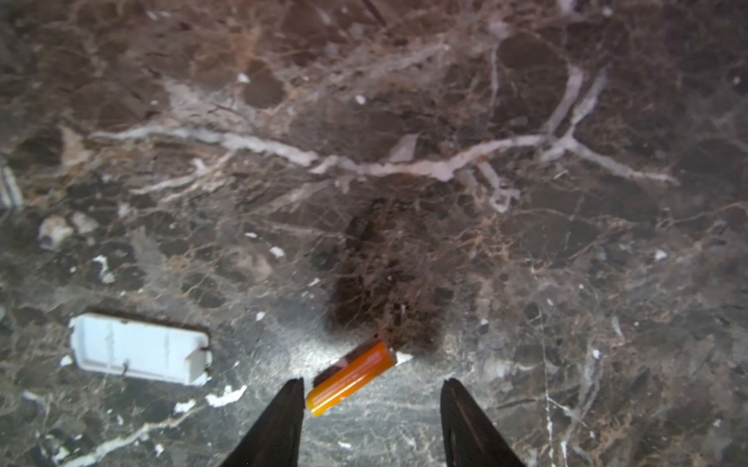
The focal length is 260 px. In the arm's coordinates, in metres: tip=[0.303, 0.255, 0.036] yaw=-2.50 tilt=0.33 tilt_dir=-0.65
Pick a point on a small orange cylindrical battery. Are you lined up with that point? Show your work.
Small orange cylindrical battery: pixel (375, 362)
Where the gripper would land: (371, 367)
Offset right in the image: about 0.001 m
Offset up in the image: about 0.002 m
Image right, in the arm's axes = (cos(yaw), sin(yaw)) = (cos(-2.50), sin(-2.50)) = (-0.801, -0.598)
Image up, in the arm's axes = (-sin(yaw), cos(yaw)) = (0.598, -0.801)
Move = offset right * image right + offset up * image up = 0.001 * (-0.801, -0.598) + 0.002 * (0.598, -0.801) = (0.000, -0.002) m
Target = tip + move = (0.303, 0.255) + (0.000, -0.002) = (0.303, 0.253) m
Length of the move = sqrt(0.000^2 + (-0.002)^2) = 0.002 m
Lined up (within 0.02 m)? 0.002 < 0.02, so yes
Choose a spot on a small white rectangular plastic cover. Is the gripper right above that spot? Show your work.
Small white rectangular plastic cover: pixel (118, 346)
Where the gripper would land: (371, 367)
Offset right in the image: about -0.116 m
Offset up in the image: about 0.002 m
Image right, in the arm's axes = (cos(yaw), sin(yaw)) = (cos(-2.50), sin(-2.50)) = (-0.801, -0.598)
Image up, in the arm's axes = (-sin(yaw), cos(yaw)) = (0.598, -0.801)
Move = offset right * image right + offset up * image up = -0.116 * (-0.801, -0.598) + 0.002 * (0.598, -0.801) = (0.094, 0.068) m
Target = tip + move = (0.303, 0.255) + (0.094, 0.068) = (0.397, 0.323) m
Length of the move = sqrt(0.094^2 + 0.068^2) = 0.116 m
Lined up (within 0.02 m)? 0.116 >= 0.02, so no
